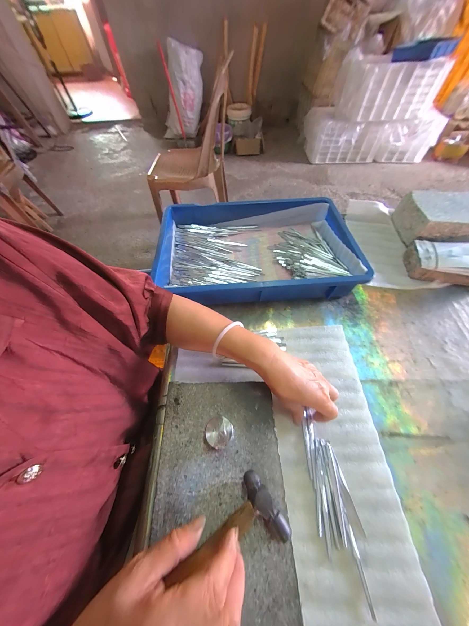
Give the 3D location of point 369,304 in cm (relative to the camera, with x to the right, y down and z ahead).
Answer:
(29.4, -1.9, 44.0)

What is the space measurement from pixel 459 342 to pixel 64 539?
631 mm

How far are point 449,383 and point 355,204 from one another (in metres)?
0.494

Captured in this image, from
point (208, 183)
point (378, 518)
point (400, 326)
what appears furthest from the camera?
point (208, 183)

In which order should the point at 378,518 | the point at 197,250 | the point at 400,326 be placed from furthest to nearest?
the point at 197,250, the point at 400,326, the point at 378,518

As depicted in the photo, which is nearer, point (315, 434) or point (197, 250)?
point (315, 434)

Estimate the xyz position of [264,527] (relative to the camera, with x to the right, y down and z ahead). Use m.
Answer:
(0.032, 0.231, 0.218)

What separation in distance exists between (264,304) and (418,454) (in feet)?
1.111

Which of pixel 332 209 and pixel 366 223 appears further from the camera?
pixel 366 223

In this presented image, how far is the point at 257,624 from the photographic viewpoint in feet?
0.606

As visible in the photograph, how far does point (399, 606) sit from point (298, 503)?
0.128 meters

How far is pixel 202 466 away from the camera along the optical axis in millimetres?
249

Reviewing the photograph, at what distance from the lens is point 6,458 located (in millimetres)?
155

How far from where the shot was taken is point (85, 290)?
0.209 metres

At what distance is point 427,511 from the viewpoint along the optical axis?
0.264 meters

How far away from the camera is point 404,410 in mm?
326

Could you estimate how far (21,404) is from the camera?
160 millimetres

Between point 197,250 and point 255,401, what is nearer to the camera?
point 255,401

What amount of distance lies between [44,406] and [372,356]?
1.536ft

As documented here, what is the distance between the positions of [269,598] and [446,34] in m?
2.993

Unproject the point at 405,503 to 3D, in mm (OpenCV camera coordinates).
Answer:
(226, 252, 269)

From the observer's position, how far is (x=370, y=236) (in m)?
0.547

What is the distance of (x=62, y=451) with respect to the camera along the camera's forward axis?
0.176m
